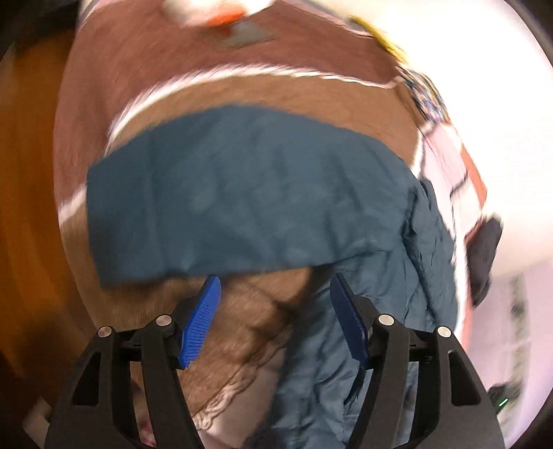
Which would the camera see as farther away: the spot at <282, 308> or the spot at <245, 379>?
the spot at <282, 308>
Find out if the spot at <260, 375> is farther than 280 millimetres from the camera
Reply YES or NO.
NO
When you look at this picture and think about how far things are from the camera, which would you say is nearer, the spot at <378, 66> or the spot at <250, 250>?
the spot at <250, 250>
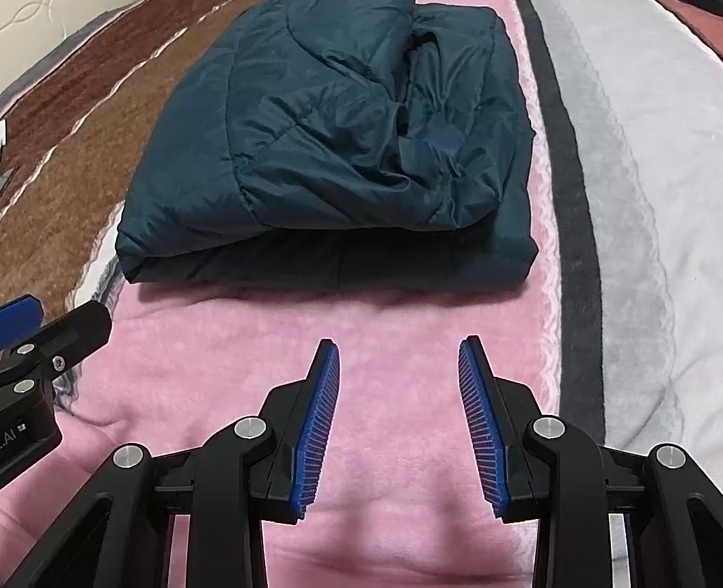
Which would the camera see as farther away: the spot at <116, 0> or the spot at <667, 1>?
the spot at <116, 0>
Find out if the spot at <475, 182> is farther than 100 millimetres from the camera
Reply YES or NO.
YES
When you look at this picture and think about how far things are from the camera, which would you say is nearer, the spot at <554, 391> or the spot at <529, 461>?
the spot at <529, 461>
